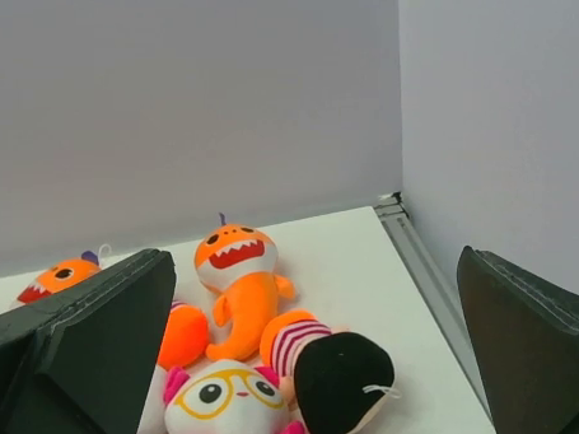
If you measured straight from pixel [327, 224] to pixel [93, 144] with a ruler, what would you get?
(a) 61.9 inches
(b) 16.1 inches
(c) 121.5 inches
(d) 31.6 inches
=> b
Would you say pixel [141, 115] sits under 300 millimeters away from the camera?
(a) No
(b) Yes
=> a
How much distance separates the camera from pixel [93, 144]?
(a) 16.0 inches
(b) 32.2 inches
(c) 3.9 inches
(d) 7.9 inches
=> b
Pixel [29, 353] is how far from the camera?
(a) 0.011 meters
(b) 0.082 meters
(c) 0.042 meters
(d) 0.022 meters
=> b
